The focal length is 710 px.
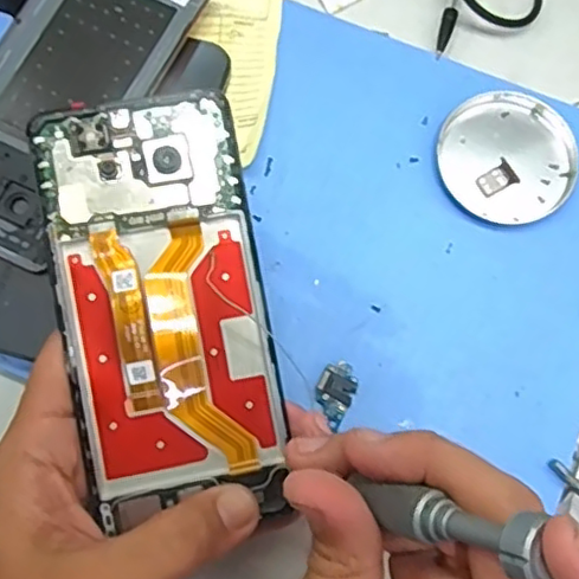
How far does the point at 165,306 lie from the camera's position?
264 mm

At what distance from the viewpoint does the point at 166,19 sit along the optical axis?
34.0 cm

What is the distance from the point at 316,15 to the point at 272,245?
127mm

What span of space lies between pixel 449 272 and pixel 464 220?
2.6cm

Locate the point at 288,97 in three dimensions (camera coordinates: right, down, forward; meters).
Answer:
(-0.001, -0.092, 0.343)

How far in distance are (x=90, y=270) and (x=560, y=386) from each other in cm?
20.2

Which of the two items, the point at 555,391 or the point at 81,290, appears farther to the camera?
the point at 555,391

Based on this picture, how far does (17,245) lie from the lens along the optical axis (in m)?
0.308

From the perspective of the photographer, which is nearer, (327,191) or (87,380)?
(87,380)

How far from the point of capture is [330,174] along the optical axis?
337 millimetres

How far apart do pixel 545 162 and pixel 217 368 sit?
0.606 feet

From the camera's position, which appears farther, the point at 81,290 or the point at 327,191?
the point at 327,191

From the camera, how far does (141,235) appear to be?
268mm

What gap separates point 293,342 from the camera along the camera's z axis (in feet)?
1.026

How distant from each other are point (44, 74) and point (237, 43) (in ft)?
0.305

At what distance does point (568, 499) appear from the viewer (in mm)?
299

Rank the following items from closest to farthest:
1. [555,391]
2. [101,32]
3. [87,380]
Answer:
[87,380], [555,391], [101,32]

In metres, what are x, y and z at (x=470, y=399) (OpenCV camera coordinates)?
(0.078, 0.047, 0.305)

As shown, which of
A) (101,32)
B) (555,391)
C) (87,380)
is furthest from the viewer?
(101,32)

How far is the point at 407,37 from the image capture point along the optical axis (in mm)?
366

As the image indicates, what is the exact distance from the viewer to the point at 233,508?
254 mm

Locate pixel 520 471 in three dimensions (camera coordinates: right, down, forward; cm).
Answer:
(9.6, 7.6, 29.6)

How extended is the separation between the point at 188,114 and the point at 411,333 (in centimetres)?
13.3
